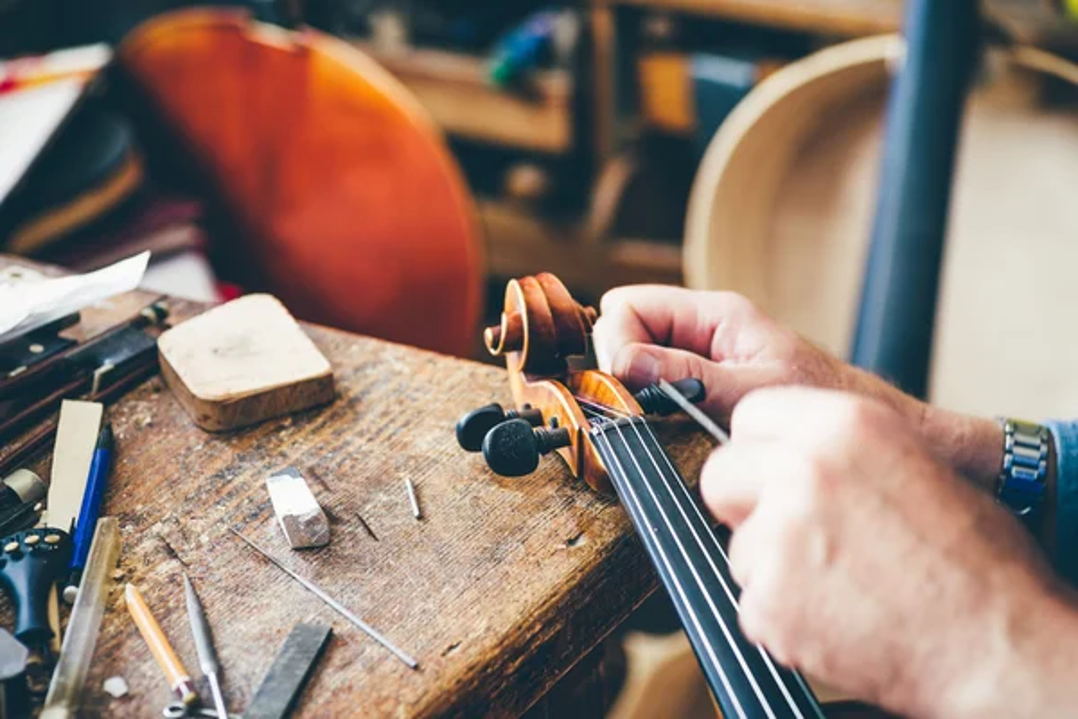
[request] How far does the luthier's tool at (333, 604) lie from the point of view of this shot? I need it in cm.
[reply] ~69.2 cm
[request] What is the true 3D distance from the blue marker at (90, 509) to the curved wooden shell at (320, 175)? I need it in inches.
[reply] ~25.5 in
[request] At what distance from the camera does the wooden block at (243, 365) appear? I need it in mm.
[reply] ~815 mm
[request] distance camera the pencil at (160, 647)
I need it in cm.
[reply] ~67.2 cm
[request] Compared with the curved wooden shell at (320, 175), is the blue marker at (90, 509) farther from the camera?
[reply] No
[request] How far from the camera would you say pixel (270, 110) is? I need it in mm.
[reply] ~1337 mm
